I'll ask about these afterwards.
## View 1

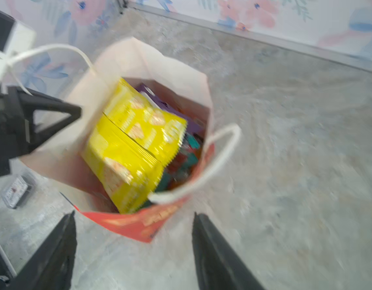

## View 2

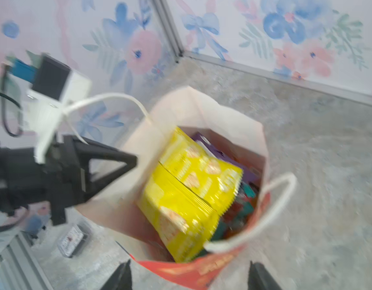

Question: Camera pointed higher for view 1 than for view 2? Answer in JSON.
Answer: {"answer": "no"}

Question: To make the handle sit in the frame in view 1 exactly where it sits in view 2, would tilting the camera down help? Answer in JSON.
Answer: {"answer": "no"}

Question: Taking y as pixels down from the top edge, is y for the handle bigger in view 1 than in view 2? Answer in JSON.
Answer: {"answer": "no"}

